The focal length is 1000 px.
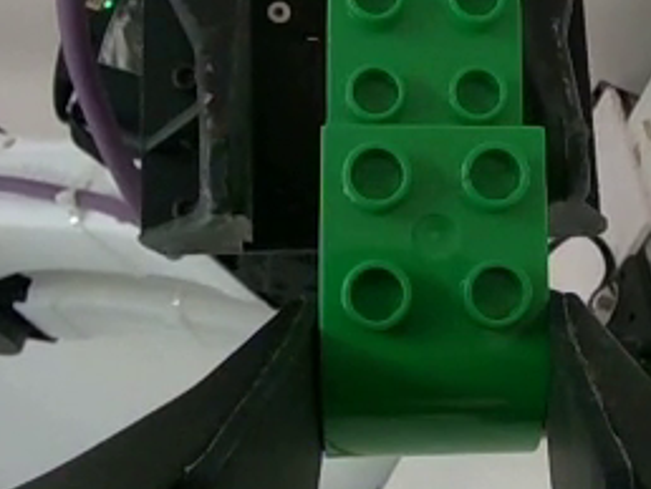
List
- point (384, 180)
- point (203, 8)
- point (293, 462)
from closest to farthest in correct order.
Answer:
point (293, 462) → point (384, 180) → point (203, 8)

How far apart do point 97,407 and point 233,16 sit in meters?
0.831

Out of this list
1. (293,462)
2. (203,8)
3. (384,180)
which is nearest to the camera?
(293,462)

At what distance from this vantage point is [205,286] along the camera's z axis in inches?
19.23

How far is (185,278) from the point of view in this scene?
1.580ft

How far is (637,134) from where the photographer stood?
2.154 ft

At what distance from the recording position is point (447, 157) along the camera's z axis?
0.460 ft

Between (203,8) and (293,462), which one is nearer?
(293,462)

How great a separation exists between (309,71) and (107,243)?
0.239 metres

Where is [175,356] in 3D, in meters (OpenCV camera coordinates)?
(-0.132, 0.100, 0.934)

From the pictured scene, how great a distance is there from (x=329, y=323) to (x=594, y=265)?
1.656 ft

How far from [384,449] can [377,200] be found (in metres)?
0.035

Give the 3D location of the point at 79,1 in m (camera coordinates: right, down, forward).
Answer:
(-0.074, -0.075, 0.314)

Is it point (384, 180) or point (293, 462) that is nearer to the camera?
point (293, 462)

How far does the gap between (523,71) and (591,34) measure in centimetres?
62.0

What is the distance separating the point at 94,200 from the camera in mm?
440

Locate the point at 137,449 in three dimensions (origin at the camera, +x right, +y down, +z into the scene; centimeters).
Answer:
(-1.6, 1.8, 9.3)

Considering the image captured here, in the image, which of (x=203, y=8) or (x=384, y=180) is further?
(x=203, y=8)

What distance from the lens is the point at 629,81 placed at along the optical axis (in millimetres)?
748

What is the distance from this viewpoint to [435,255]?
0.138 m

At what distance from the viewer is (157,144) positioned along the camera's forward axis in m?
0.227

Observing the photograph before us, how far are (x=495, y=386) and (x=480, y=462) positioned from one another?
647 millimetres

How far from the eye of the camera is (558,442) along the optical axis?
12.1cm
